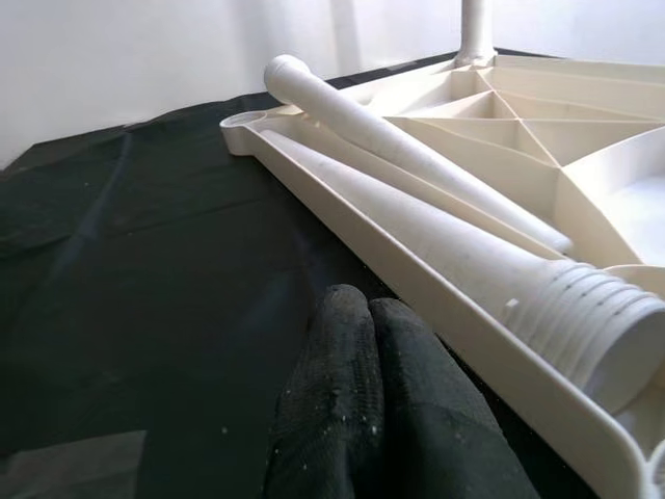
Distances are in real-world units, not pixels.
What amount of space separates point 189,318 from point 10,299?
14.7 cm

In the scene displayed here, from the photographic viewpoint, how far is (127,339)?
239 millimetres

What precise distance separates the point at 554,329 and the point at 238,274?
194 millimetres

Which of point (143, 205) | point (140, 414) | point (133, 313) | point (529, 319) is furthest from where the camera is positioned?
point (143, 205)

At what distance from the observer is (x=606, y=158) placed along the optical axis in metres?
0.250

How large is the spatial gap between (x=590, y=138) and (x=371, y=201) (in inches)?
6.19

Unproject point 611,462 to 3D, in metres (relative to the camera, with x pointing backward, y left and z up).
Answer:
(-0.114, -0.071, -0.055)

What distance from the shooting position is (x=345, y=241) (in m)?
0.275

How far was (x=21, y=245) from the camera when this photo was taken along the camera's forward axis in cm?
35.9

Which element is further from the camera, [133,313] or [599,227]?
[133,313]

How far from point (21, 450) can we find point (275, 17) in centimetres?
65.5

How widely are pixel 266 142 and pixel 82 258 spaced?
0.180 m

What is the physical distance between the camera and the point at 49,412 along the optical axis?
0.667ft

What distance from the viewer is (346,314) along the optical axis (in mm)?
78

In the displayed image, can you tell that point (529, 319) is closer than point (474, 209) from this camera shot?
Yes

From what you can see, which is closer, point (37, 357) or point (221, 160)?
point (37, 357)

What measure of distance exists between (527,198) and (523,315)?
0.452 feet

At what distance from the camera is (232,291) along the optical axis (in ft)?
0.863

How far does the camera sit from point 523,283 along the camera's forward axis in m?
0.152

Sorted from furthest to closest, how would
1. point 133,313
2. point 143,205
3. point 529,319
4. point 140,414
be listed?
point 143,205 → point 133,313 → point 140,414 → point 529,319

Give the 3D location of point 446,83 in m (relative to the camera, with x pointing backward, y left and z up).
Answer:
(-0.488, -0.120, 0.191)

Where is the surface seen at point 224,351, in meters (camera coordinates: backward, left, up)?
(-0.219, 0.059, -0.051)

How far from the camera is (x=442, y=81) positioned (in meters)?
0.485
